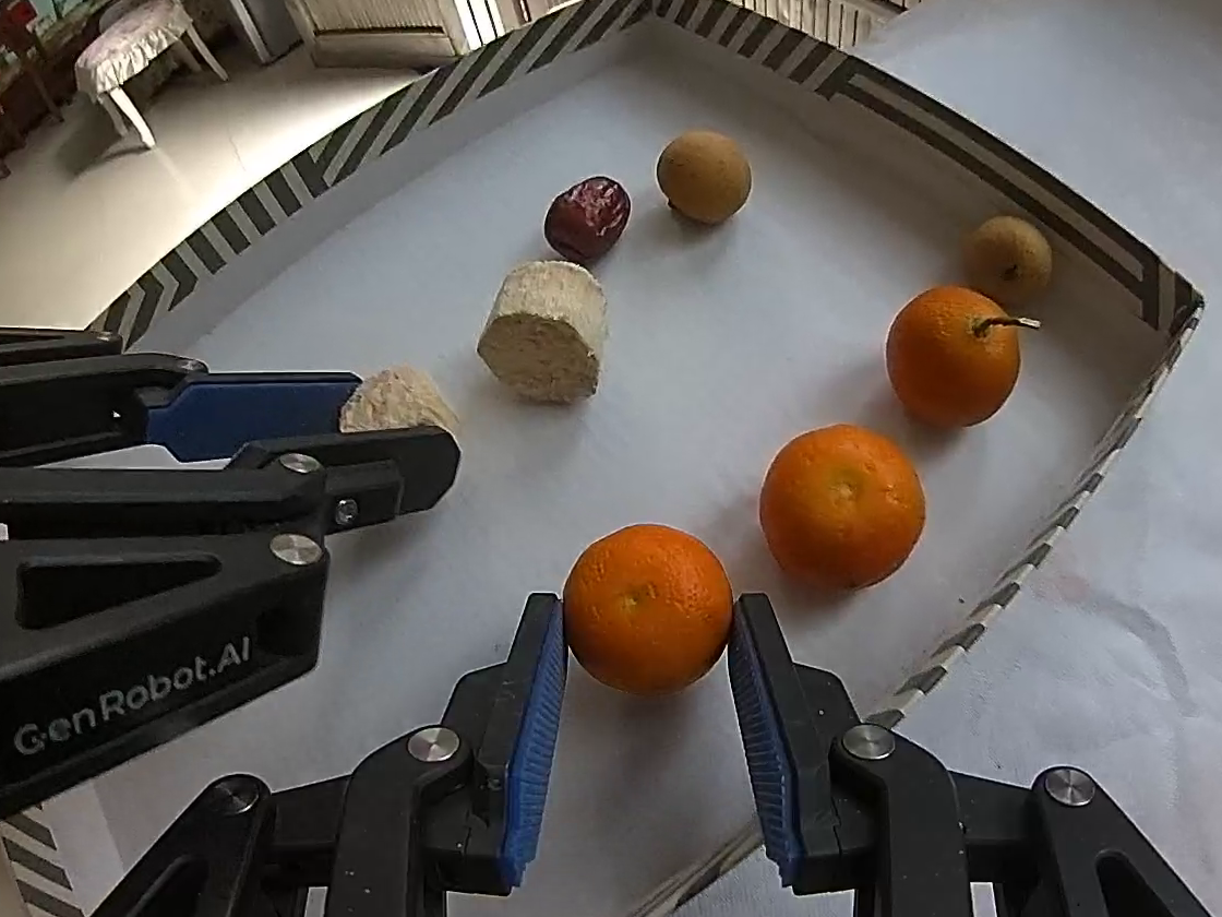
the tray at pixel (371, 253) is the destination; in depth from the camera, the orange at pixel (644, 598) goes farther
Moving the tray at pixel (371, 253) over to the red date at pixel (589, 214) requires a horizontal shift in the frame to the right.
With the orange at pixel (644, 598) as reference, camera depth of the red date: farther.
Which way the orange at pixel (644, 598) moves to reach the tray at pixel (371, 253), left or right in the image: left.
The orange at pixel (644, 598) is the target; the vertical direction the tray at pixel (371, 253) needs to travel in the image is down.
